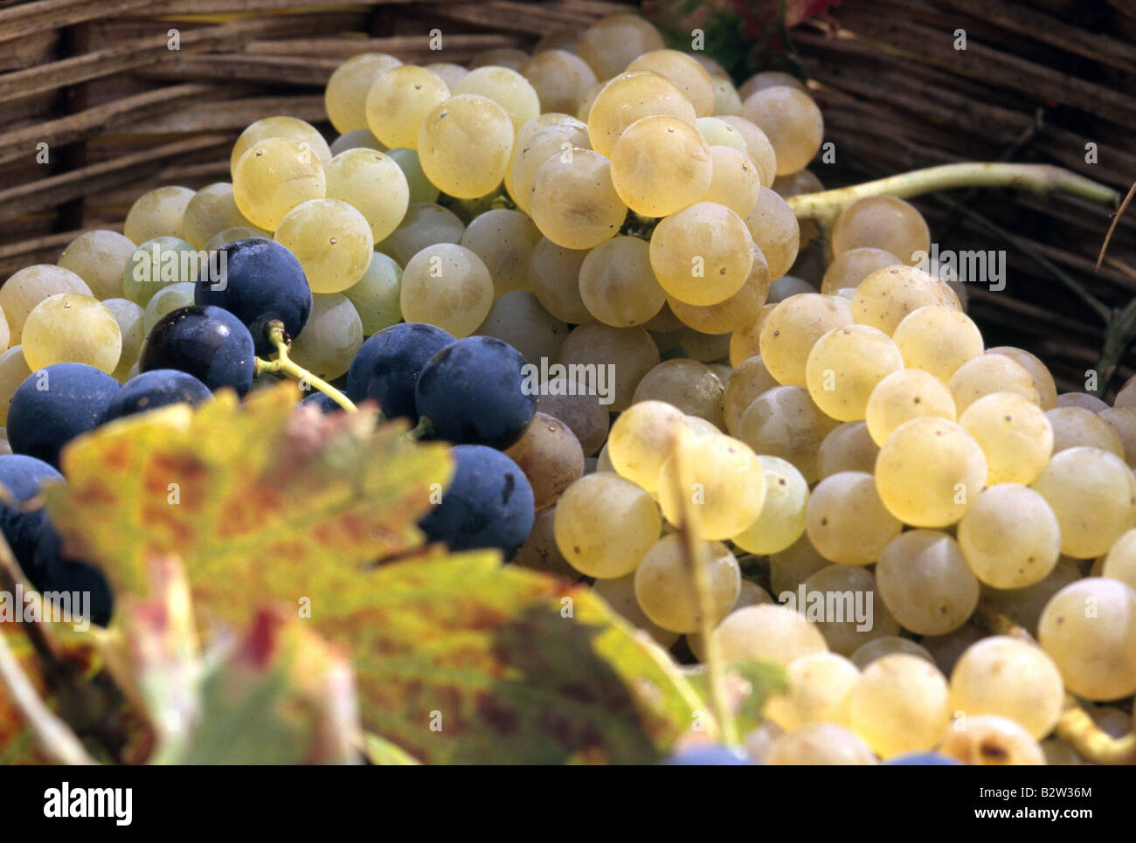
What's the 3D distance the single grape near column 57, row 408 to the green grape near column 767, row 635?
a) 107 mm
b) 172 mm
a
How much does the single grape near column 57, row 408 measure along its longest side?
17 mm
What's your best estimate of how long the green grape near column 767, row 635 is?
14 mm
